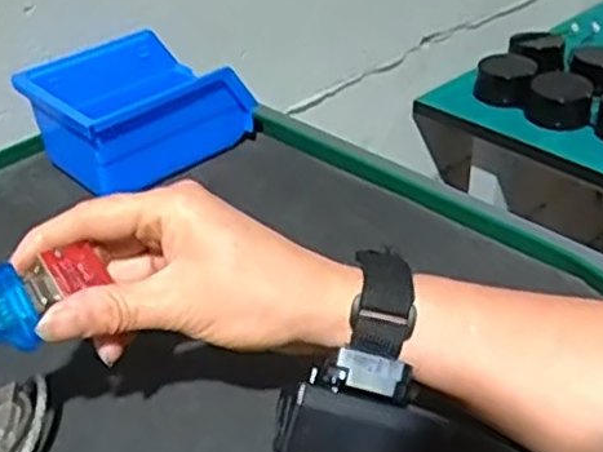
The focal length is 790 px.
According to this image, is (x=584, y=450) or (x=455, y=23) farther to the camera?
(x=455, y=23)

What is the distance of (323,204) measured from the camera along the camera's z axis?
54.9 centimetres

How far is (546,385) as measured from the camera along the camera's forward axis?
0.33 meters

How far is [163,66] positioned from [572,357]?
0.44 meters

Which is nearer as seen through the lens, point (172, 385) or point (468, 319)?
point (468, 319)

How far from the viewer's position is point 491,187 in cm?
101.5

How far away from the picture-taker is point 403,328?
33.5 centimetres

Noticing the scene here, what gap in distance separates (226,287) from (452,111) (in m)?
0.66

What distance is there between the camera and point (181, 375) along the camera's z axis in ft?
1.38

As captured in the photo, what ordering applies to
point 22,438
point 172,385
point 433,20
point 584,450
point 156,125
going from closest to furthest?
point 584,450 → point 22,438 → point 172,385 → point 156,125 → point 433,20

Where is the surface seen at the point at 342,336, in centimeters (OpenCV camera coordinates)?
(1.8, 4.7, 33.7)

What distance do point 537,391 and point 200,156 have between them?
34.6 centimetres

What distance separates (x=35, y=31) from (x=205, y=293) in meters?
0.37

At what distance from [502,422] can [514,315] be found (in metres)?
0.05

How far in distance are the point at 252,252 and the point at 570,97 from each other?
643mm

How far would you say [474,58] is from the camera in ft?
3.38

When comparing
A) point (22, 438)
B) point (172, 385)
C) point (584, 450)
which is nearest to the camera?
point (584, 450)

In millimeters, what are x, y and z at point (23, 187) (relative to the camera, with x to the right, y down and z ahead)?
(-205, -28, 594)

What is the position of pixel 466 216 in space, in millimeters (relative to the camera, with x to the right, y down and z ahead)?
(108, -6, 512)

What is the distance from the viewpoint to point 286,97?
840 mm

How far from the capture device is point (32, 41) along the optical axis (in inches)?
24.17

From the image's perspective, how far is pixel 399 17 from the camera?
3.021ft

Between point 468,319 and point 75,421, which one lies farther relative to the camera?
point 75,421
